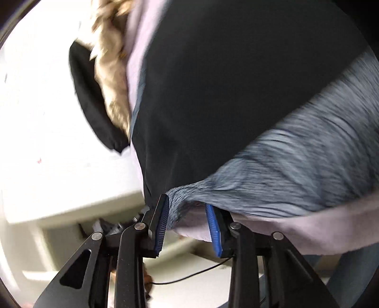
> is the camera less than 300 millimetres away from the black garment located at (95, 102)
No
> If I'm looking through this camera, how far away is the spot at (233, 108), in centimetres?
About 10.9 centimetres.
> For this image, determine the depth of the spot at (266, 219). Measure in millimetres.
87 millimetres, roughly.
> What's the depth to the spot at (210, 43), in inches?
It's roughly 3.8 inches from the lens.
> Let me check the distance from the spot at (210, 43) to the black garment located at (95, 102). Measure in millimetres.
Somewhere around 535 millimetres.
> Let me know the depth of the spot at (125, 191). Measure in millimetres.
I'd estimate 1395 millimetres.
